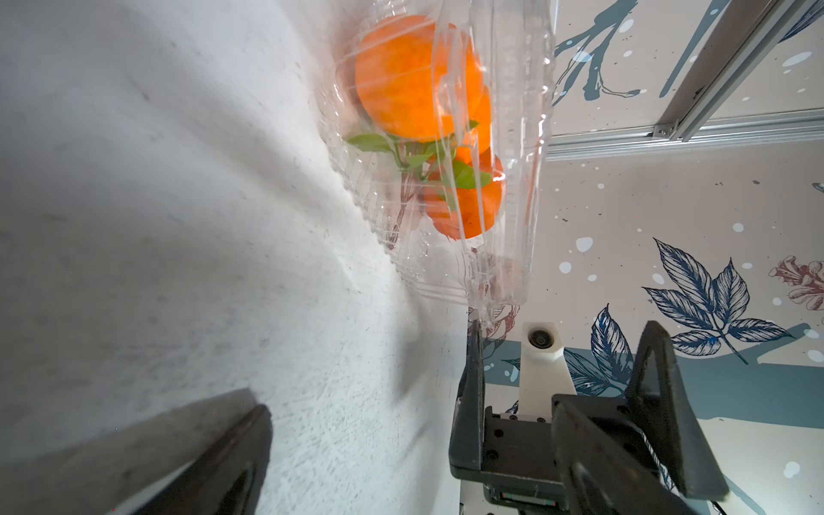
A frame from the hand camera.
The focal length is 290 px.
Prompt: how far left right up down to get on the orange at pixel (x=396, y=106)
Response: Left 0.6 centimetres, then up 8.4 centimetres

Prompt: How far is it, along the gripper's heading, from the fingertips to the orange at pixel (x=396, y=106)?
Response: 6.7 centimetres

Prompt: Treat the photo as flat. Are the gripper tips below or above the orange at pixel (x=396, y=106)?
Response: Below

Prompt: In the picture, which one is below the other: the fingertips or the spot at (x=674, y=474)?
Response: The spot at (x=674, y=474)

